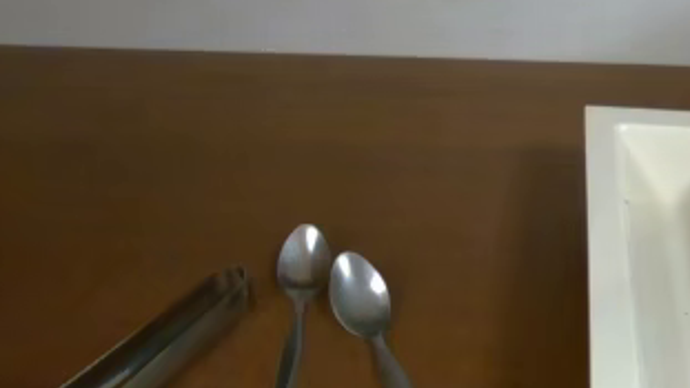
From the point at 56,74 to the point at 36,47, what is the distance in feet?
0.26

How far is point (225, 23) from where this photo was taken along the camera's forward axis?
0.67m

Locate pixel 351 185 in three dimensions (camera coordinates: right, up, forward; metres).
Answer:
(0.006, 0.006, 0.470)

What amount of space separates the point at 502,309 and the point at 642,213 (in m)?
0.12

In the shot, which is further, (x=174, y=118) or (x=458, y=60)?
(x=458, y=60)

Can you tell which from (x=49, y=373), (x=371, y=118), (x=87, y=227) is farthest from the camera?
(x=371, y=118)

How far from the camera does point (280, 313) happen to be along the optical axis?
37.4 centimetres

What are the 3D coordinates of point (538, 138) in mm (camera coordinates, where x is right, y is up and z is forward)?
(136, 39, 493)

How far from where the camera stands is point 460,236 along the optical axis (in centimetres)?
40.9

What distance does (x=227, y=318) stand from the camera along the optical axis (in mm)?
375

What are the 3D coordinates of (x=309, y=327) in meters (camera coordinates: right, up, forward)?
(-0.016, -0.066, 0.363)

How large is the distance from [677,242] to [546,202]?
82 millimetres

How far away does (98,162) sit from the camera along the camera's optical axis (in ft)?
1.74

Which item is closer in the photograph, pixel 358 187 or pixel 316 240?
pixel 316 240

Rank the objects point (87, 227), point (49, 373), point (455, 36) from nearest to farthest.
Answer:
point (49, 373) < point (87, 227) < point (455, 36)

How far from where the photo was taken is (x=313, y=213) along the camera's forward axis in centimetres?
44.8

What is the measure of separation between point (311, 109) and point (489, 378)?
302 millimetres

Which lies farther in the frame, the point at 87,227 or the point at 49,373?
the point at 87,227

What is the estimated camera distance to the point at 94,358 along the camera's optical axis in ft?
1.20

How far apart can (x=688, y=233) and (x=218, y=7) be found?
450mm

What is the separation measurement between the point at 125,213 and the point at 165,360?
14.7cm

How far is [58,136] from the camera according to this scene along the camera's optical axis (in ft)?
1.87

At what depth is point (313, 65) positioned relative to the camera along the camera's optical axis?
0.64m
